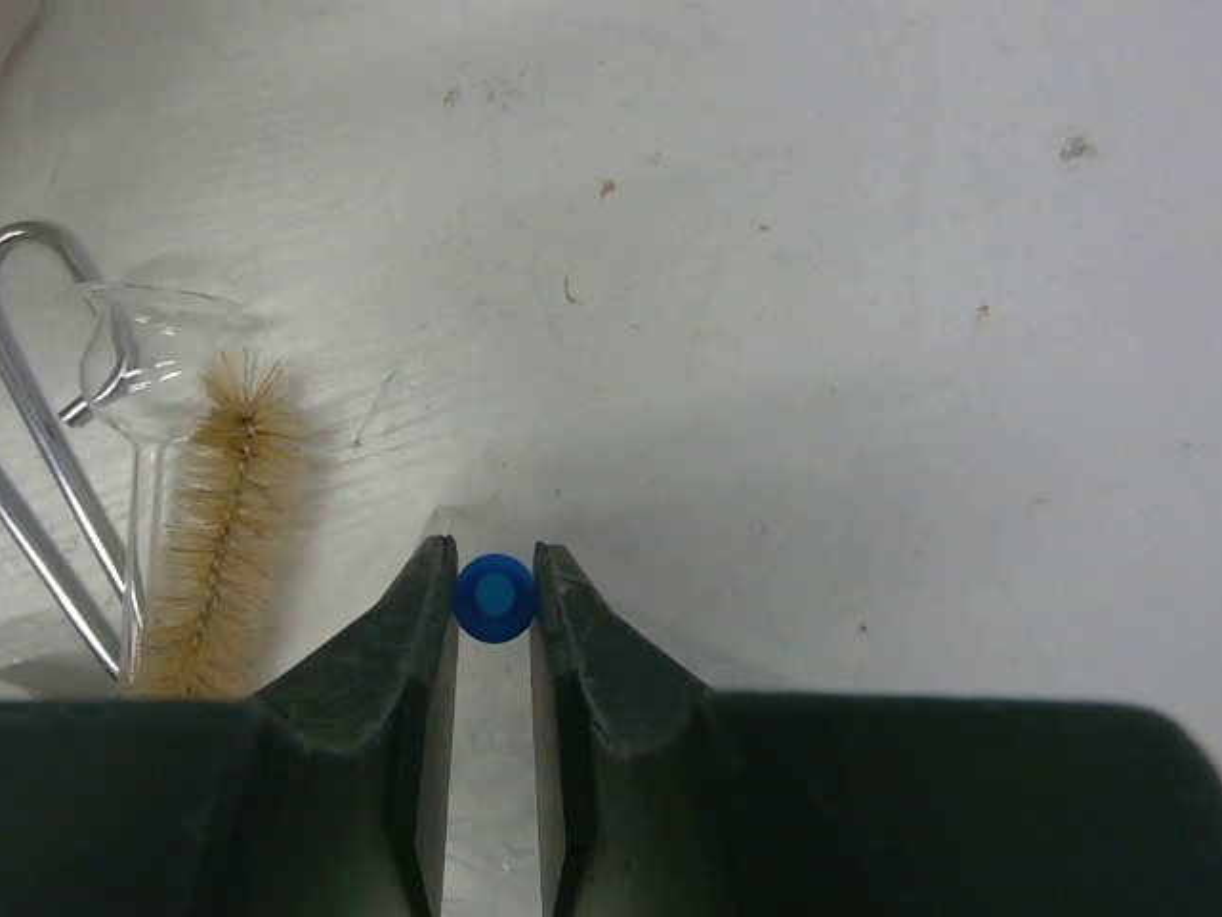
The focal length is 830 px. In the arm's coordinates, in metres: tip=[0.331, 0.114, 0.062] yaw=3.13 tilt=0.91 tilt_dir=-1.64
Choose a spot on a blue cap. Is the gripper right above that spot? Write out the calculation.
Blue cap: pixel (497, 591)
Where the gripper would land: (494, 558)
Offset right in the image: about -0.001 m
Offset up in the image: about -0.003 m
Image right, in the arm's axes = (cos(yaw), sin(yaw)) = (cos(3.13), sin(3.13)) = (-1.000, 0.012)
Image up, in the arm's axes = (-sin(yaw), cos(yaw)) = (-0.012, -1.000)
Move = offset right * image right + offset up * image up = -0.001 * (-1.000, 0.012) + (-0.003) * (-0.012, -1.000) = (0.001, 0.003) m
Goal = tip + move = (0.331, 0.114) + (0.001, 0.003) = (0.332, 0.117) m
Distance to move = sqrt(0.001^2 + 0.003^2) = 0.003 m
Lined up (within 0.02 m)? 0.003 < 0.02, so yes
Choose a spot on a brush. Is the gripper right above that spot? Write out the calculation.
Brush: pixel (239, 478)
Where the gripper would land: (494, 558)
Offset right in the image: about -0.056 m
Offset up in the image: about 0.014 m
Image right, in the arm's axes = (cos(yaw), sin(yaw)) = (cos(3.13), sin(3.13)) = (-1.000, 0.012)
Image up, in the arm's axes = (-sin(yaw), cos(yaw)) = (-0.012, -1.000)
Move = offset right * image right + offset up * image up = -0.056 * (-1.000, 0.012) + 0.014 * (-0.012, -1.000) = (0.056, -0.015) m
Goal = tip + move = (0.331, 0.114) + (0.056, -0.015) = (0.387, 0.099) m
Distance to move = sqrt(0.056^2 + (-0.015)^2) = 0.058 m
Lined up (within 0.02 m)? 0.058 >= 0.02, so no
